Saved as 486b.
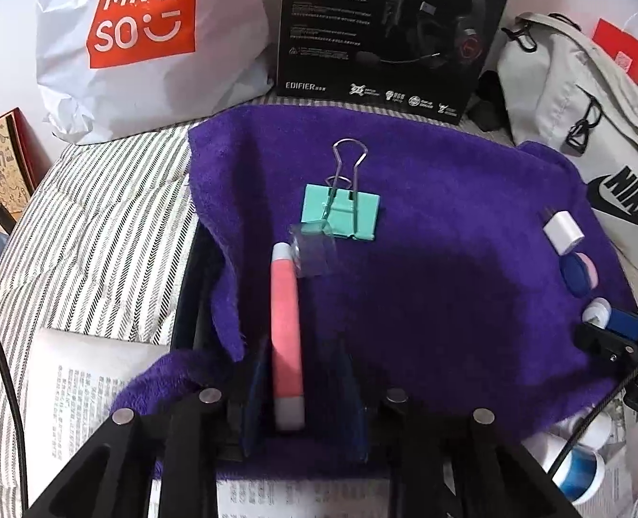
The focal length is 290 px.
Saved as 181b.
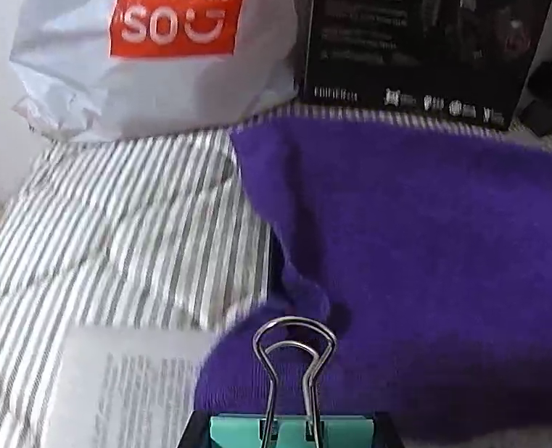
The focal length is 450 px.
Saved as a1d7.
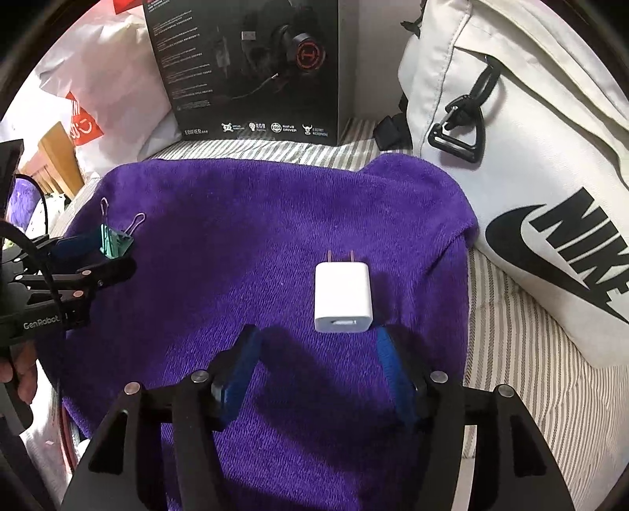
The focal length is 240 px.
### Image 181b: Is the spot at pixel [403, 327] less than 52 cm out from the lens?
Yes

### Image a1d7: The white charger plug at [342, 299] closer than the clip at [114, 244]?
Yes

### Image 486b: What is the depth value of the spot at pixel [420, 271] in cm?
16.0 cm

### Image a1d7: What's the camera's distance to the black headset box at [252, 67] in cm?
16.2 cm

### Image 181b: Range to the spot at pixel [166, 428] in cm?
18.0 cm

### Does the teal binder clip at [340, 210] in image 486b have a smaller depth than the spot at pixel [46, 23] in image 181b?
Yes

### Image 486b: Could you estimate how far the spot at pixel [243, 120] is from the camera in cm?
17.4 cm

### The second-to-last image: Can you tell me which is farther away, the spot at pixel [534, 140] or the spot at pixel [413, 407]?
The spot at pixel [534, 140]

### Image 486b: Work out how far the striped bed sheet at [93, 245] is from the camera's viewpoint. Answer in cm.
14.9 cm

